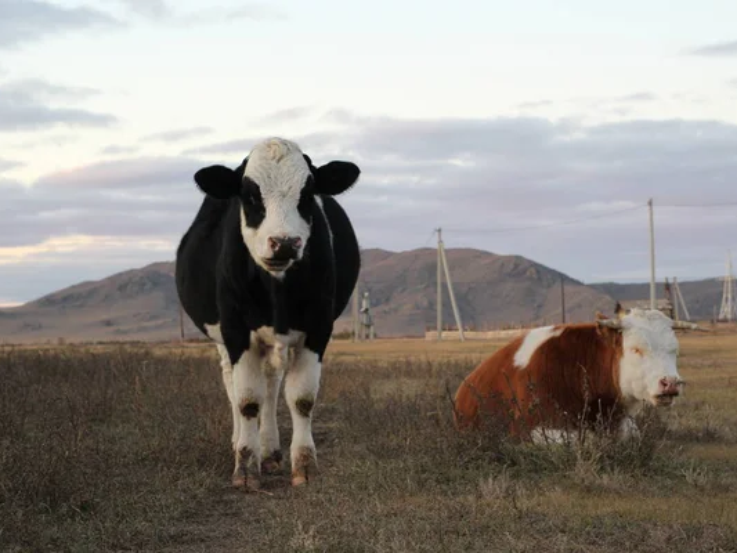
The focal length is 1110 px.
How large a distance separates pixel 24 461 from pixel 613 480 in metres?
4.37

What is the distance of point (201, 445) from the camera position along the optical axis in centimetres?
990

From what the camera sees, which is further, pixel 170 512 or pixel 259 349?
pixel 259 349

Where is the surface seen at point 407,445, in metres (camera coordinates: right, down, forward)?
(0.33, 1.45, 9.47)

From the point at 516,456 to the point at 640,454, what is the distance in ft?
3.26

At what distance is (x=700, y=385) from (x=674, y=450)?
9404 millimetres

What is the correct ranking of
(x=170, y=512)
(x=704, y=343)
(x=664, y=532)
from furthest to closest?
1. (x=704, y=343)
2. (x=170, y=512)
3. (x=664, y=532)

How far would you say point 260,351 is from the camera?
30.9 feet

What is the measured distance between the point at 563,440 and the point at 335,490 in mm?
1987

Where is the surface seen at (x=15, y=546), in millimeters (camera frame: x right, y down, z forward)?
(-2087, 1600, 6581)

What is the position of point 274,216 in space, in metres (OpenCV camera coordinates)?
(-0.72, -0.46, 8.47)

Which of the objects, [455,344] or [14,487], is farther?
[455,344]

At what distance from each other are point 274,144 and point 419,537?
3.82m

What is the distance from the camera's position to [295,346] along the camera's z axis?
9.36 meters

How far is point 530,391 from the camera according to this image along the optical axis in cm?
995

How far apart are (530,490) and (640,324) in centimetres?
256

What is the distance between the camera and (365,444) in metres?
10.2

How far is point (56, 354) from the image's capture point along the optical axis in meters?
20.4

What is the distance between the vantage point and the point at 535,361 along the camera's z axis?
10528 millimetres

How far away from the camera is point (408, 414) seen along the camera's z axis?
10.9m

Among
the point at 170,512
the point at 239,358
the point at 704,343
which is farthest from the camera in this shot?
the point at 704,343

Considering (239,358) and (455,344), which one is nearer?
(239,358)

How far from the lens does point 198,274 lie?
10683mm
